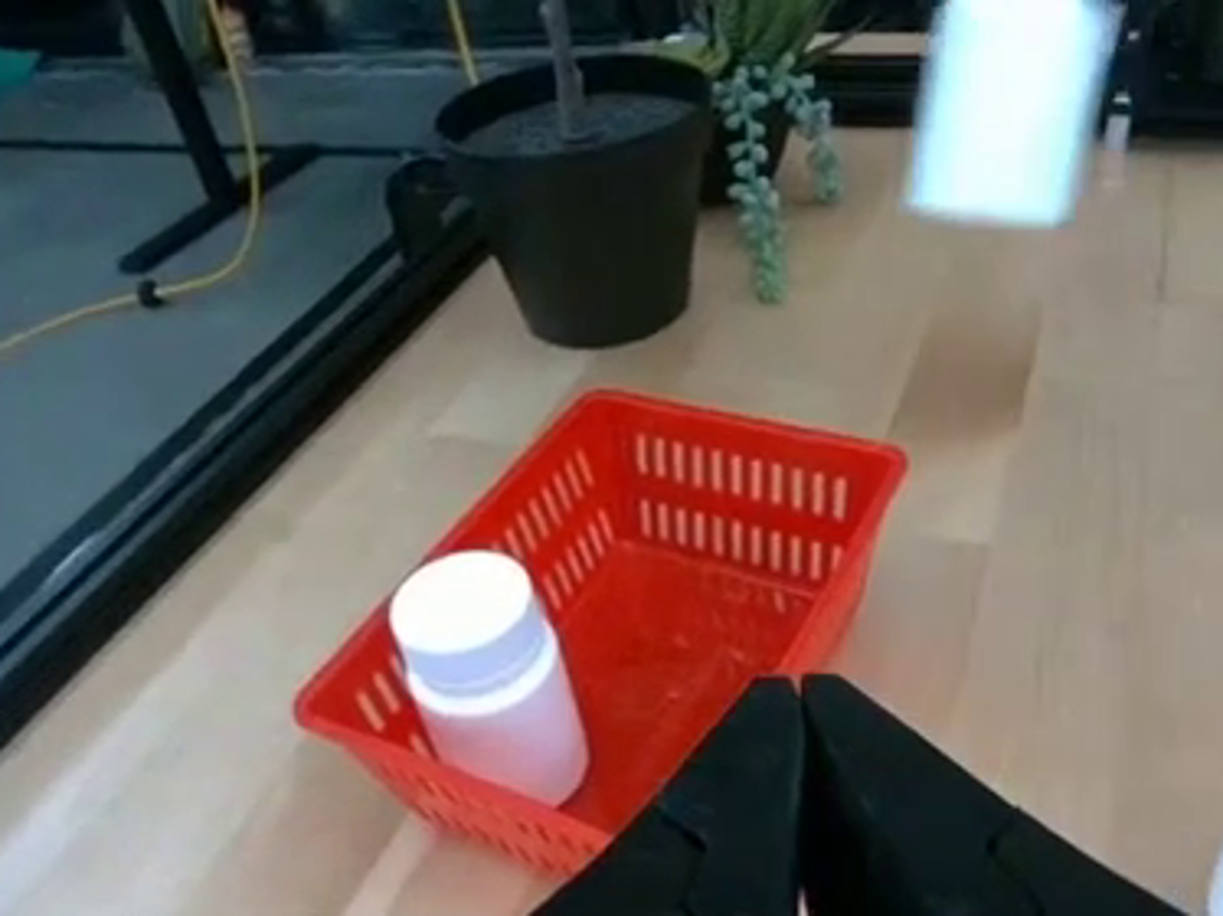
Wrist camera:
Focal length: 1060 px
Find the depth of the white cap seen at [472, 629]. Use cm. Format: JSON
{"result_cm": 25.5}
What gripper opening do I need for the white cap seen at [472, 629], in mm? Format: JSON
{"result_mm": 34}
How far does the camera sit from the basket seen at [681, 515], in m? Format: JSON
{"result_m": 0.360}
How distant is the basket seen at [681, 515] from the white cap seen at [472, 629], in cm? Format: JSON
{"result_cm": 12.1}
